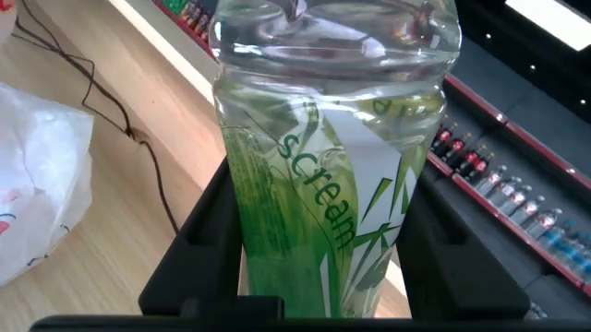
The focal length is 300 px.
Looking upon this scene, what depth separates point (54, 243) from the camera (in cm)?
26.1

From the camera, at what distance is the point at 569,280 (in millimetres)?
1545

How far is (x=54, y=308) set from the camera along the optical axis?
0.24 metres

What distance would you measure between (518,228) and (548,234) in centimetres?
13.4

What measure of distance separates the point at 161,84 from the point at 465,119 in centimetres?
199.1

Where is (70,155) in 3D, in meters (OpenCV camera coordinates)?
(-0.201, -0.011, 0.268)

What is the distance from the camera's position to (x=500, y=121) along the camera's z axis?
1822mm

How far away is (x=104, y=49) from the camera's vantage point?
1.810 ft

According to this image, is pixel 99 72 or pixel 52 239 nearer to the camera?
pixel 52 239

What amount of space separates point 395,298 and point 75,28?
730mm

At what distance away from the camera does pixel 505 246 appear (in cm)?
163.5

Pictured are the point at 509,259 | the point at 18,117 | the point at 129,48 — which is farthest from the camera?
the point at 509,259

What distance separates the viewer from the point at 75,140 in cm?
27.3

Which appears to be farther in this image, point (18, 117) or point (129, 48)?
point (129, 48)

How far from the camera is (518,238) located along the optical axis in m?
1.61

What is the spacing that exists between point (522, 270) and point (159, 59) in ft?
6.49

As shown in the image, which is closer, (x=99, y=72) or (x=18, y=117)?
(x=18, y=117)

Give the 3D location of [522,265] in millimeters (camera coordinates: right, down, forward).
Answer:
(1232, 527, 1613)

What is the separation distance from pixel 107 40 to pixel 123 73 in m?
0.07

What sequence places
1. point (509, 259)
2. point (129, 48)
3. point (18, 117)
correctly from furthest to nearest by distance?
point (509, 259), point (129, 48), point (18, 117)

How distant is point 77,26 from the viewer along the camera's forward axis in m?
0.57

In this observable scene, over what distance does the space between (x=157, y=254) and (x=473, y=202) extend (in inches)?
70.02

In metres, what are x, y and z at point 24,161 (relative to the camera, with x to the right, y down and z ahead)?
(-0.210, -0.005, 0.232)
